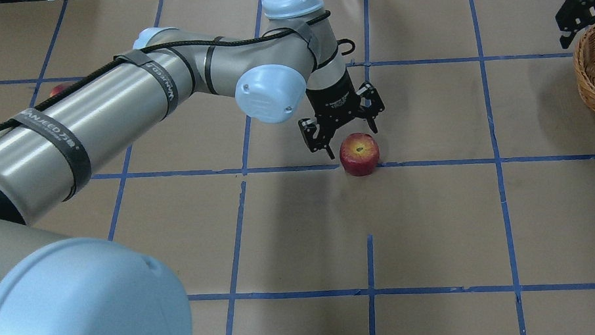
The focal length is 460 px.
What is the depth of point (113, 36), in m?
1.052
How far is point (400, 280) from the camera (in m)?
0.794
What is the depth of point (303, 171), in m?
0.884
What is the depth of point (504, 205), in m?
0.836
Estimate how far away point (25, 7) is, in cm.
111.1
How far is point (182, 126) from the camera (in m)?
0.943
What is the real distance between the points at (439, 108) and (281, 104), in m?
0.464
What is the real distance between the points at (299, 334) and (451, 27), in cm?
70.2
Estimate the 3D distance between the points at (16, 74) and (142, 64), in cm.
76.8
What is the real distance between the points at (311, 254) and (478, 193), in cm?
32.5
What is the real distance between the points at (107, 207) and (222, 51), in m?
0.495
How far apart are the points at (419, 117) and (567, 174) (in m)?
0.300
